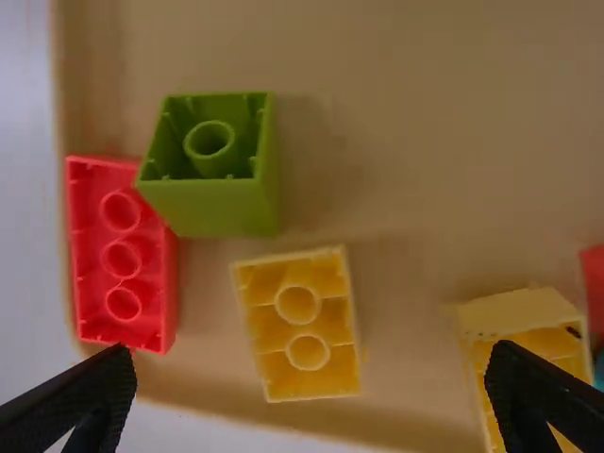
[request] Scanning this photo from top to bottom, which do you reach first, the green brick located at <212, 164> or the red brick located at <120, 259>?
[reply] the green brick
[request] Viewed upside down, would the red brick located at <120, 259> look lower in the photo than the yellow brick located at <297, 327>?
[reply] yes
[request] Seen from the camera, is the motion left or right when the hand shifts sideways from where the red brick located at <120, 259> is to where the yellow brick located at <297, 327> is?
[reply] right
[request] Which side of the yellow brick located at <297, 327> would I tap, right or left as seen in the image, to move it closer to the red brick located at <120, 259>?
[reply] right
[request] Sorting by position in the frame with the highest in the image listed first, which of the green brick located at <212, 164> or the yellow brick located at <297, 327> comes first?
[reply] the green brick
